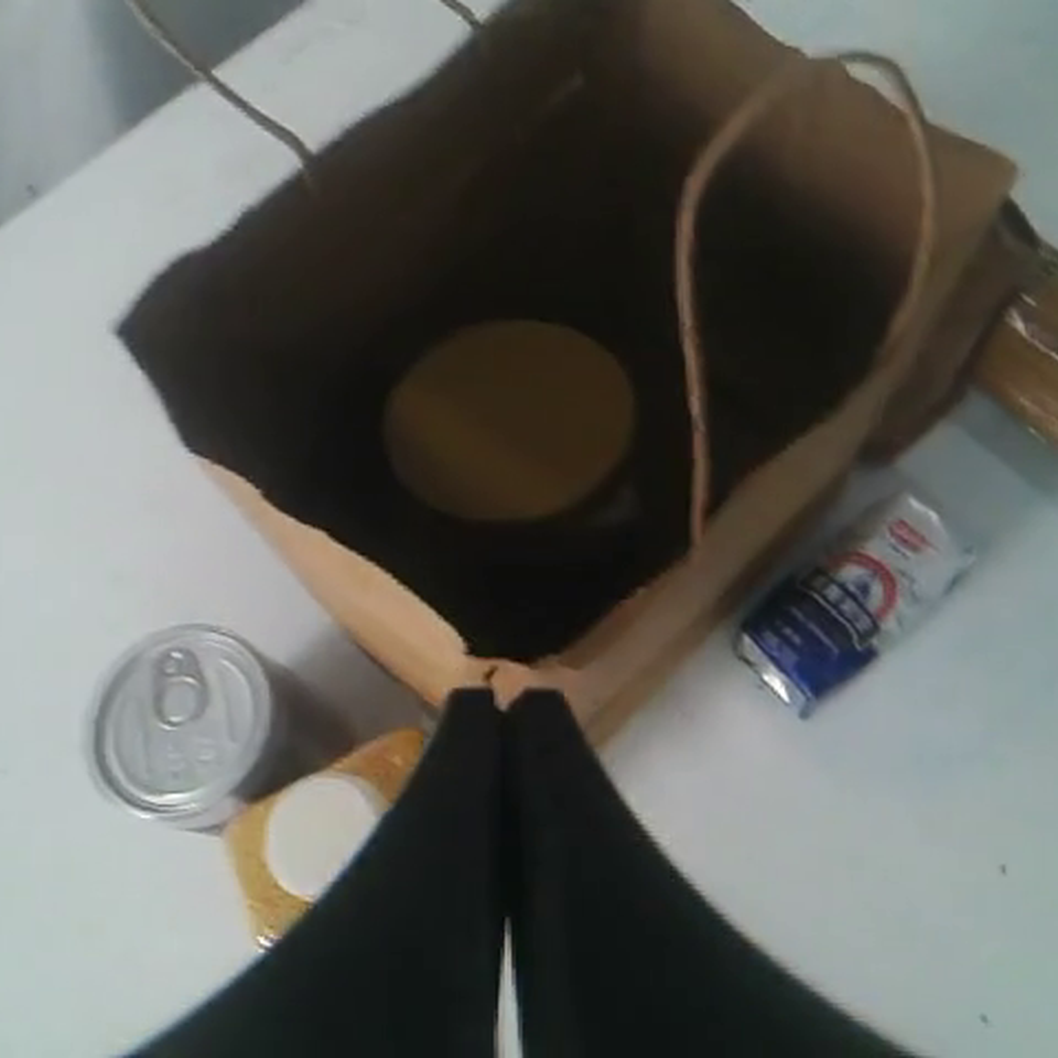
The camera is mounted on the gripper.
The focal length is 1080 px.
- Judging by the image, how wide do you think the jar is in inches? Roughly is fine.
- 4 inches
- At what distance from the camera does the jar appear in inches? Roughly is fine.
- 16 inches
